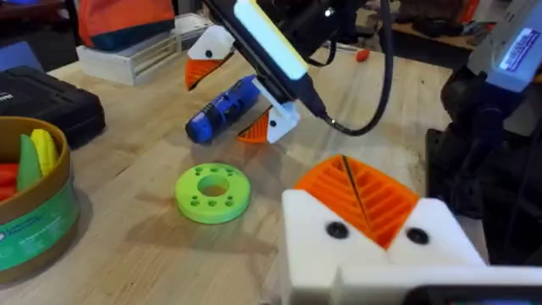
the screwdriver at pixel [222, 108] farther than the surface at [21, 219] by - 243 mm
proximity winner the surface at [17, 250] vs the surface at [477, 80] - The surface at [17, 250]
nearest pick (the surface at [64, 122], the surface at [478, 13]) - The surface at [64, 122]
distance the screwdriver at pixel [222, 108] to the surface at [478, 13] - 2189 mm
